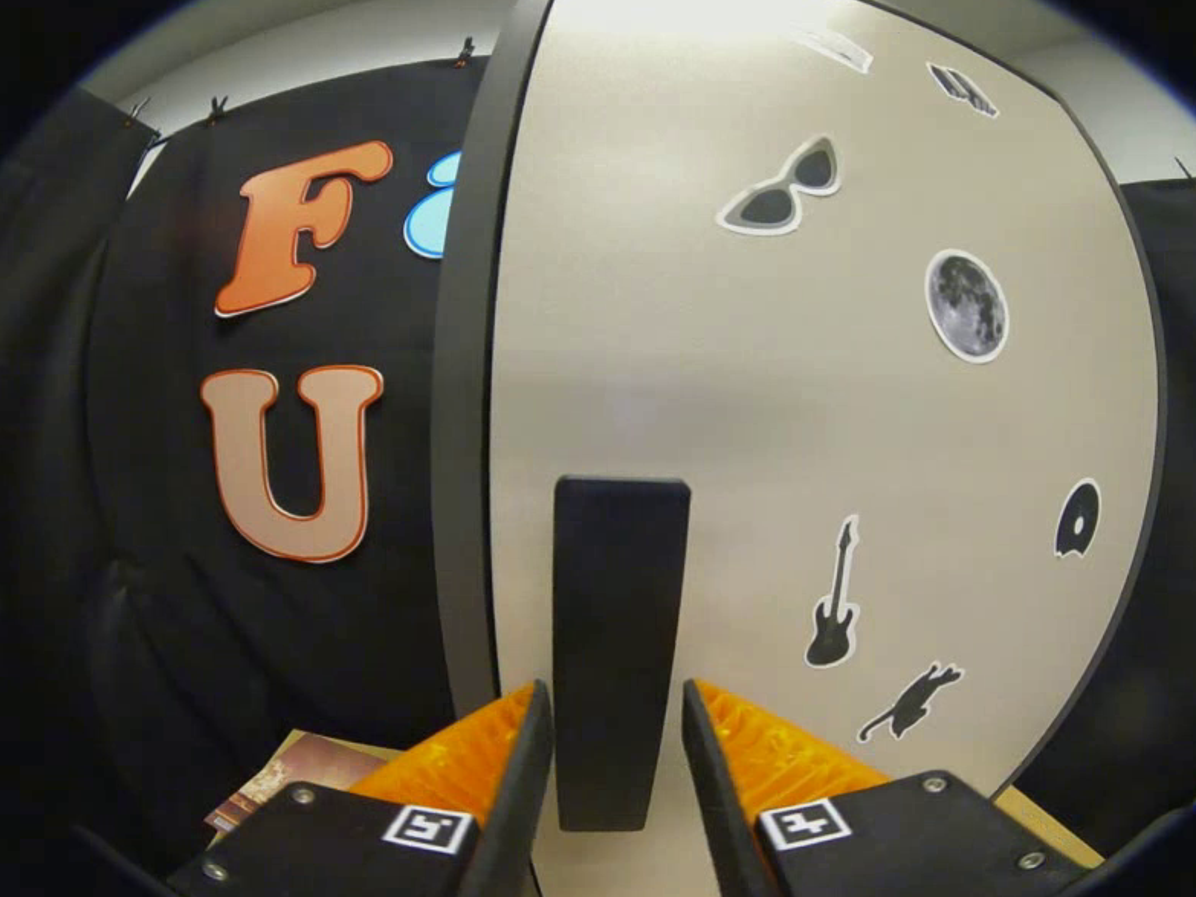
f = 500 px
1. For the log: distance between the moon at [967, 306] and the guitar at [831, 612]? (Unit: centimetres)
Around 12.6cm.
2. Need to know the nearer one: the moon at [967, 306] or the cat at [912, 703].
The moon is closer.
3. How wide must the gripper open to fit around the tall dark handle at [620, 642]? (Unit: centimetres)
I'd say 2.9cm.
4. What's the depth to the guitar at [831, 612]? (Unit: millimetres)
146mm or so.
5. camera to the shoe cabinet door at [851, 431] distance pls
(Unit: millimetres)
I'd say 133mm.
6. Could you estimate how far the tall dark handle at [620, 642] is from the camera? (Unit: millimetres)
About 115mm.
